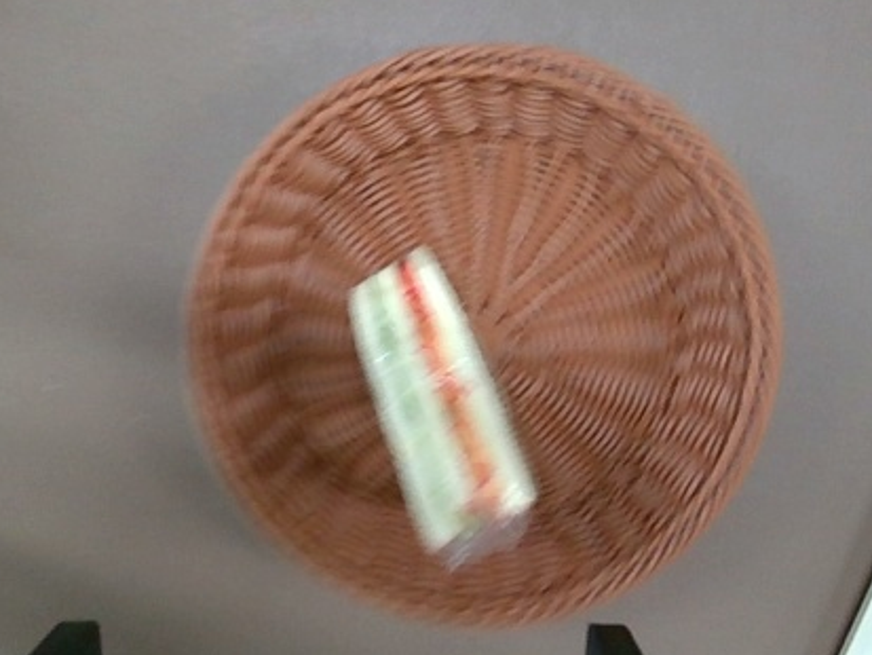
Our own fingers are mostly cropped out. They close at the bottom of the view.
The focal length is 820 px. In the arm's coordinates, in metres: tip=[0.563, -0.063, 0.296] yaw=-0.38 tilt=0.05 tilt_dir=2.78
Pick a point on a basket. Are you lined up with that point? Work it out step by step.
Basket: pixel (596, 235)
Spot straight below the gripper: (404, 407)
Offset right in the image ≈ 0.098 m
Offset up in the image ≈ 0.077 m
Image right, in the arm's axes = (cos(yaw), sin(yaw)) = (cos(-0.38), sin(-0.38)) = (0.929, -0.371)
Image up, in the arm's axes = (-sin(yaw), cos(yaw)) = (0.371, 0.929)
Move = offset right × image right + offset up × image up = 0.098 × (0.929, -0.371) + 0.077 × (0.371, 0.929) = (0.120, 0.035) m
New position = tip + move = (0.563, -0.063) + (0.120, 0.035) = (0.683, -0.028) m
Distance to move = √(0.120² + 0.035²) = 0.125 m
Lined up (within 0.02 m)? 0.125 ≥ 0.02, so no
